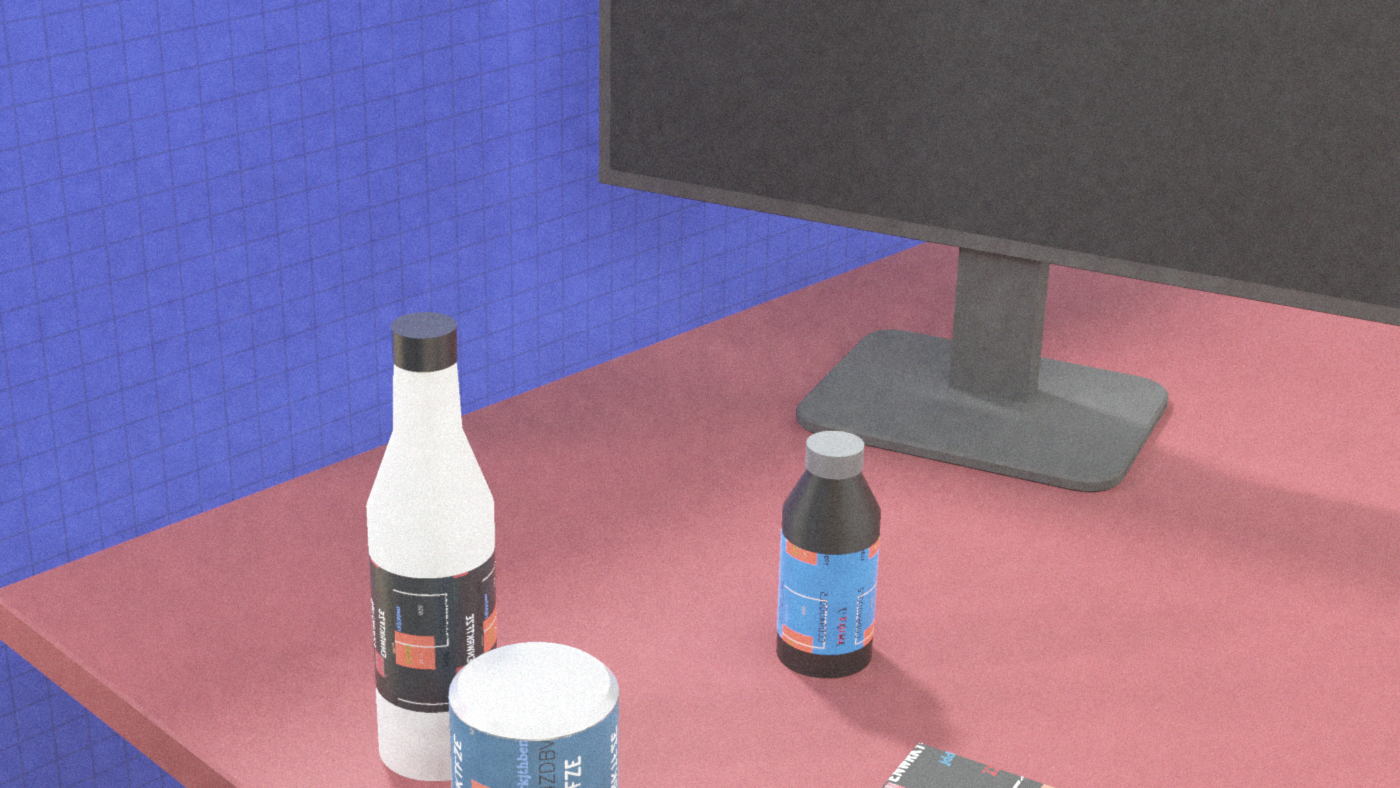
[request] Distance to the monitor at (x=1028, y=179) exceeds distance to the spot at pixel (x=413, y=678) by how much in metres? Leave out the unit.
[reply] 0.33
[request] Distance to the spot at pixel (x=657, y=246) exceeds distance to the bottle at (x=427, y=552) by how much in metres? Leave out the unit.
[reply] 0.66
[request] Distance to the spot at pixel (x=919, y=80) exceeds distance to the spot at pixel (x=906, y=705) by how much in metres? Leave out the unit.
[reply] 0.24
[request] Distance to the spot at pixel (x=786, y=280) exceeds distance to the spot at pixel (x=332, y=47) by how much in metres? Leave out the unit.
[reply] 0.40
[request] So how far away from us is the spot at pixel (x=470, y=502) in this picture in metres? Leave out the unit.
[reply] 1.01
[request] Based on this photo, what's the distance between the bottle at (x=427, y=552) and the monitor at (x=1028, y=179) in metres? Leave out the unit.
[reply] 0.54
